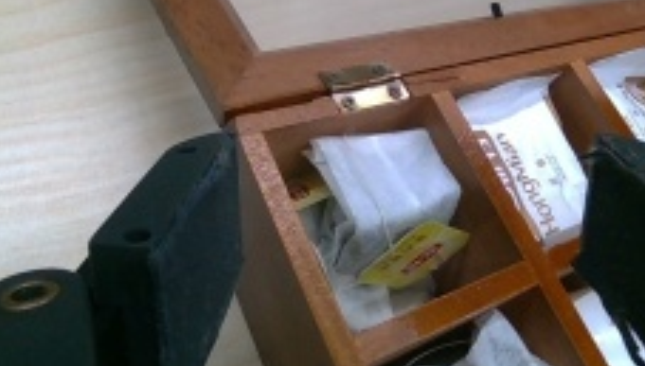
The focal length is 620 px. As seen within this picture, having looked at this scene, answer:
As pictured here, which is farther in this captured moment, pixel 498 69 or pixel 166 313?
pixel 498 69

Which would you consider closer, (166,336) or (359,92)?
(166,336)

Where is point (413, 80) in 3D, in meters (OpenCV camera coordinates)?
(0.028, -0.031, 0.185)

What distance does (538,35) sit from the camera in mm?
217

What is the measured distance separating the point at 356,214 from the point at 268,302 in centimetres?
3.4

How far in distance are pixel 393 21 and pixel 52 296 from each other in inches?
8.79

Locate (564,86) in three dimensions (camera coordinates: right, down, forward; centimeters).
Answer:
(8.6, -3.5, 21.3)

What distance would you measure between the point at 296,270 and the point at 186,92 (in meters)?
0.099

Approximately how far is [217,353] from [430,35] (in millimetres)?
120

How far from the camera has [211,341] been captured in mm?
88

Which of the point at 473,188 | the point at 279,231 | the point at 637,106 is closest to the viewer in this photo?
the point at 279,231

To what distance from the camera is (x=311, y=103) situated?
0.558 ft

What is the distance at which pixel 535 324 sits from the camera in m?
0.165

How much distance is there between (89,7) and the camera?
0.222 metres

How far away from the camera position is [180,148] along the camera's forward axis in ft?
0.313

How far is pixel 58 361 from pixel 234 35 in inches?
5.33

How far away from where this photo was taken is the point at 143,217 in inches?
3.04

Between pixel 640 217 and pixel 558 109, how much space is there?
143mm

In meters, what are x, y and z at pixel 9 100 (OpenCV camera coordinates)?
(-0.097, -0.026, 0.198)

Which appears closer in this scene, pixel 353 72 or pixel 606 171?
pixel 606 171

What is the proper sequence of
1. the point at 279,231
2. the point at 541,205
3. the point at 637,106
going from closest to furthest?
the point at 279,231 < the point at 541,205 < the point at 637,106

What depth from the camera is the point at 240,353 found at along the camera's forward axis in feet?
0.602

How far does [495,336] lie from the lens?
0.525 ft
